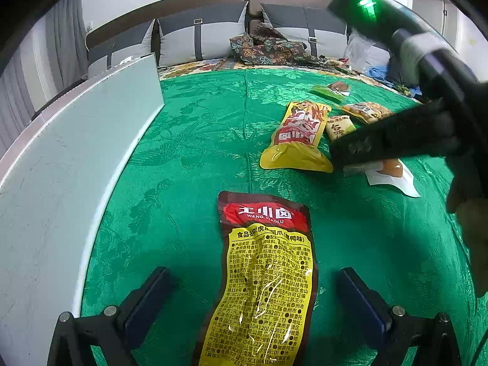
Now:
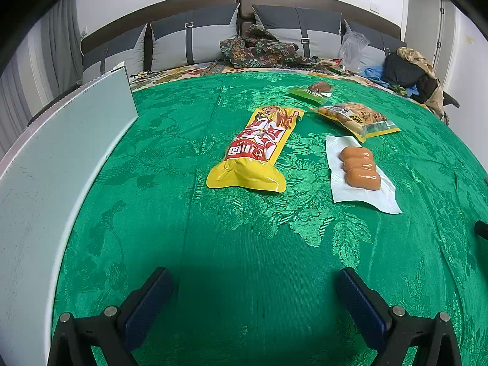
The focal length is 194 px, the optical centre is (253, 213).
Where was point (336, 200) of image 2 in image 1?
[370, 183]
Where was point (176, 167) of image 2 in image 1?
[223, 150]
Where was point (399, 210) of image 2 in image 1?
[418, 194]
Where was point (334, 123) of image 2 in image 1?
[357, 119]
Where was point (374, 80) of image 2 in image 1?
[379, 80]
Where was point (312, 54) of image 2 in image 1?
[319, 53]
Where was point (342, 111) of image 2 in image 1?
[364, 109]
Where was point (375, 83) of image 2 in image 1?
[380, 82]
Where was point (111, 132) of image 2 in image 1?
[142, 116]
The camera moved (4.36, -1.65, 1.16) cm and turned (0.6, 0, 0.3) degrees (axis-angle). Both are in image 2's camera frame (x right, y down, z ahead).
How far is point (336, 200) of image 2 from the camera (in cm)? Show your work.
In image 1: (370, 183)
Lens distortion: too large to triangulate
Depth by eye ≈ 14.4 cm
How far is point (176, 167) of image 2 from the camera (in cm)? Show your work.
In image 1: (223, 150)
Lens distortion: too large to triangulate
Depth by eye ≈ 17.2 cm
